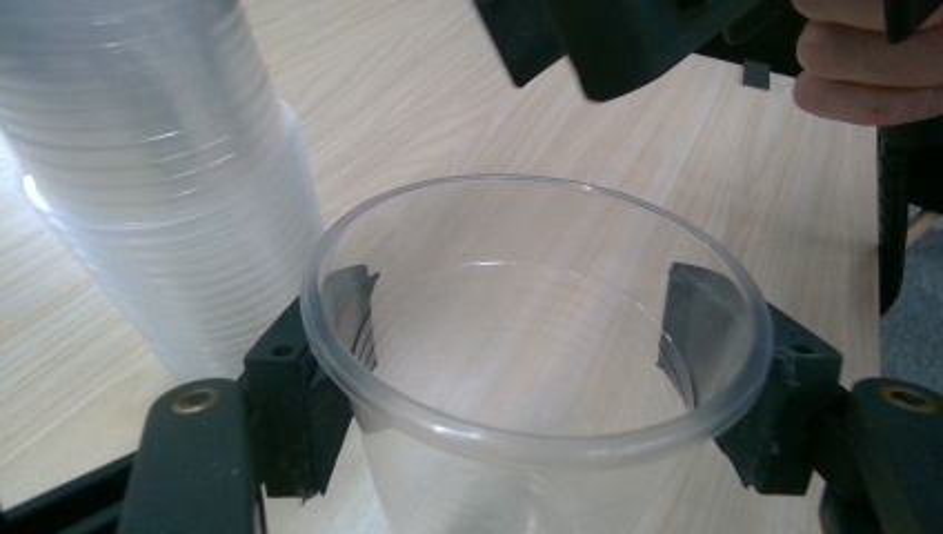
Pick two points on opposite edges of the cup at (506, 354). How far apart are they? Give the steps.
Real span ≈ 6.6 cm
Edges: (316, 354), (768, 354)
Span in the image = 768 - 316 = 452 px
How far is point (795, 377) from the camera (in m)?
0.070
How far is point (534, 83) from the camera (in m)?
0.367
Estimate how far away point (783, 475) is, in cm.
7.5
